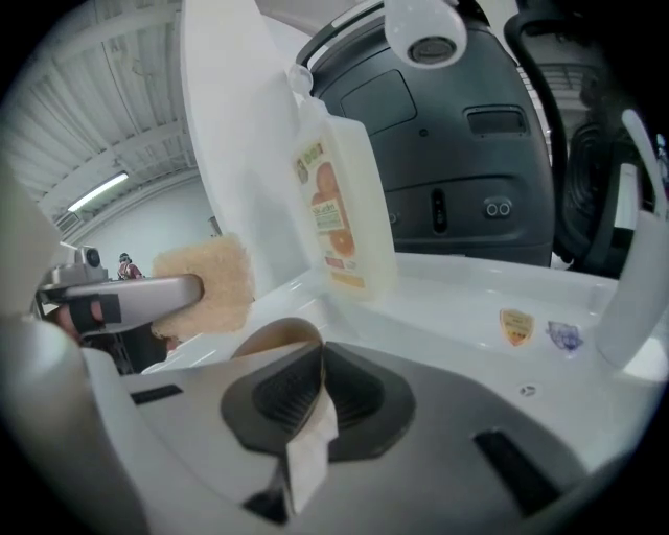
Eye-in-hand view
Work out how far the sponge @ (206, 284) is from the camera's viewpoint. Give it in inches.

The camera is 4.3 inches from the sponge @ (206, 284).

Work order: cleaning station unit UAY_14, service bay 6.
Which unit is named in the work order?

UAY_14

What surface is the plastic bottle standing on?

a glossy white surface

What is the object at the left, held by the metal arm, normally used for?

It is normally used for scrubbing or wiping surfaces clean.

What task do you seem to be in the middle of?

possibly cleaning a white basin

